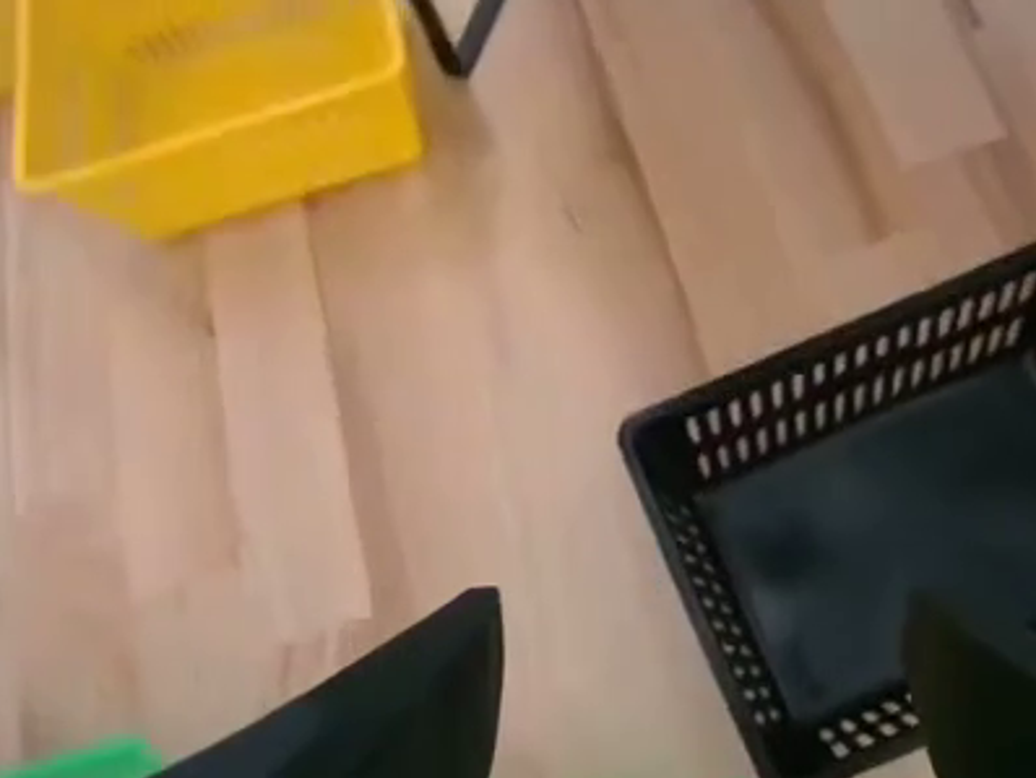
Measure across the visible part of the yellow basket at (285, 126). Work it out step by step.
True size ≈ 14.7 cm
Edges: (16, 118), (415, 118)
Size in the image = 415 - 16 = 399 px
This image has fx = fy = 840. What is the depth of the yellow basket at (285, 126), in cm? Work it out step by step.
Depth = focal length × true size / size in the image = 840 × 14.7 / 399 = 30.9 cm
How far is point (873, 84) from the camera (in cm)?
33.1
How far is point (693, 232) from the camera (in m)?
0.32
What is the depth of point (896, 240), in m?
0.31
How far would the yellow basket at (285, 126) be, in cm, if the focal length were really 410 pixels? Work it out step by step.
Depth = focal length × true size / size in the image = 410 × 14.7 / 399 = 15.1 cm
